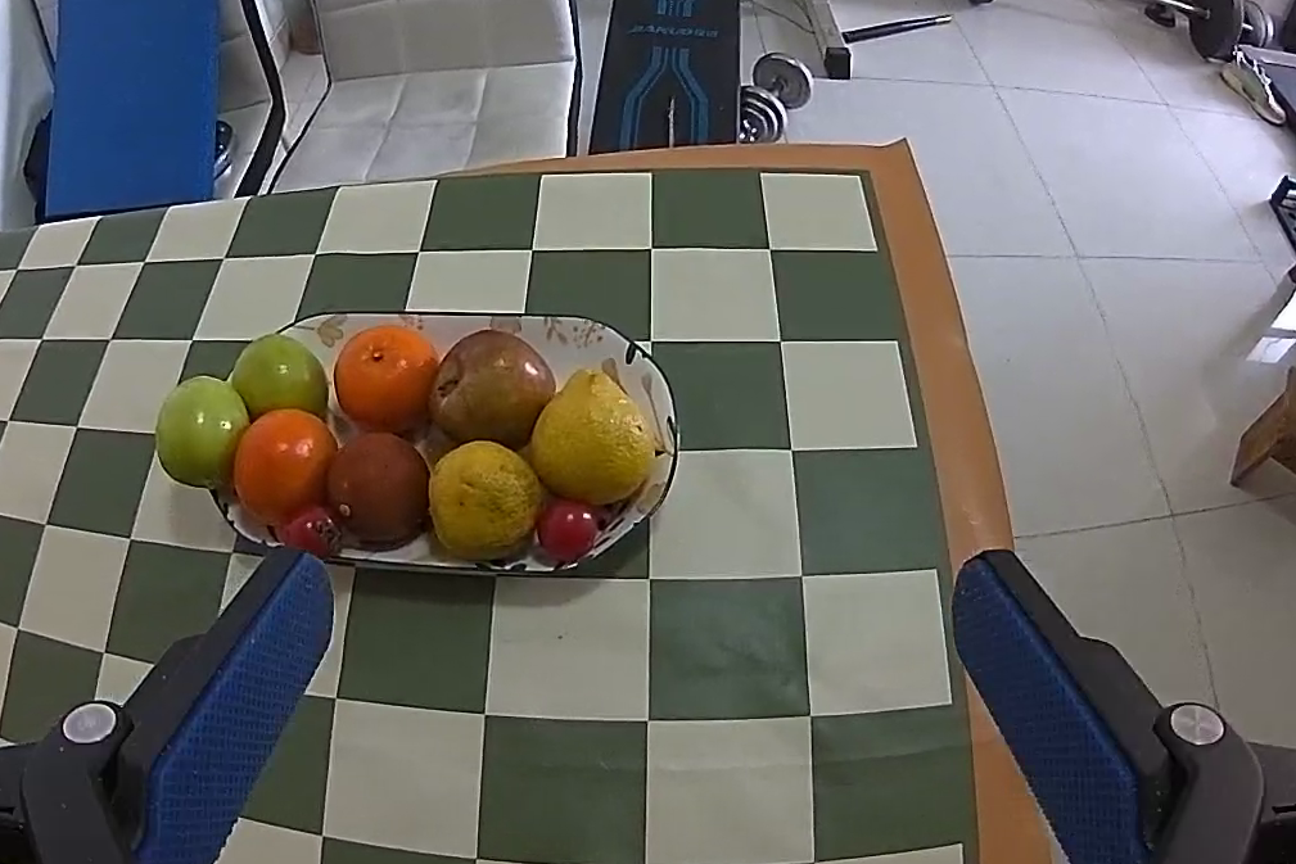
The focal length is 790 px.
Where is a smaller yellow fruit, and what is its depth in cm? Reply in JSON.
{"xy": [484, 494], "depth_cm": 35.9}
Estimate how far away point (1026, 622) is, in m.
0.091
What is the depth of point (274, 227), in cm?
55.7
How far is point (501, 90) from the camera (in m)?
1.130
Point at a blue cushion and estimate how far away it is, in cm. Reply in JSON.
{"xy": [134, 72], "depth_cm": 93.0}
